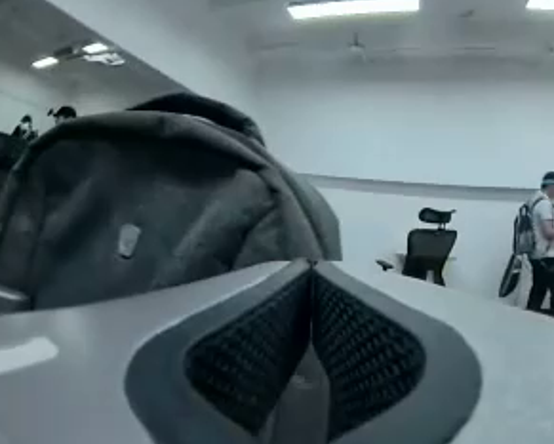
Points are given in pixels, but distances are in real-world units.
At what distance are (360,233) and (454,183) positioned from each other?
4.036 ft

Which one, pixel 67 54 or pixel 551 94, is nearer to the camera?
pixel 551 94

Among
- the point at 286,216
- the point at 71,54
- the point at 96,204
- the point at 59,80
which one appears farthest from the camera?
the point at 59,80

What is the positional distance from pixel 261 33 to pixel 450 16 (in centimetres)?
241.9

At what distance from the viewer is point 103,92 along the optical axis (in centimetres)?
455.9

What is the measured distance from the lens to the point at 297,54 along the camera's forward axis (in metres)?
3.341

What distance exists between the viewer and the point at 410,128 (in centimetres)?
300.2

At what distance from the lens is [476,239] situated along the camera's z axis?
9.349ft

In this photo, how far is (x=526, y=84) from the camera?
233.2cm

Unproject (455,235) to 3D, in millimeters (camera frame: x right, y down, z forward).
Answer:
(1566, 204, 2335)

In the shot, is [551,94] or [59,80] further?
[59,80]

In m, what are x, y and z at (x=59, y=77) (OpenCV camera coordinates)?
(-4.589, -2.554, 4.694)

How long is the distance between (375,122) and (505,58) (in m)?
1.860

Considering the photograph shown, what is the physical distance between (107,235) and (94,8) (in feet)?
8.155

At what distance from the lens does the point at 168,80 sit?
2.645 m

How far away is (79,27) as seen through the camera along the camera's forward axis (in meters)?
1.721

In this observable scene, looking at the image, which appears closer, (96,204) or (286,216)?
(286,216)

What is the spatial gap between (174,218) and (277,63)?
409.1 centimetres

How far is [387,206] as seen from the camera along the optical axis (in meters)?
3.256

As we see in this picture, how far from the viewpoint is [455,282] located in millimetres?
2978

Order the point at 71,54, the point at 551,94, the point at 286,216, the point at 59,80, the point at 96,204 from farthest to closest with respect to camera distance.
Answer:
the point at 59,80, the point at 71,54, the point at 551,94, the point at 96,204, the point at 286,216

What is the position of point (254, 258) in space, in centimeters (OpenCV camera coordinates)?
(-1.3, 2.1, 17.3)

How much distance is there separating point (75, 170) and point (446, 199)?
3.437 metres
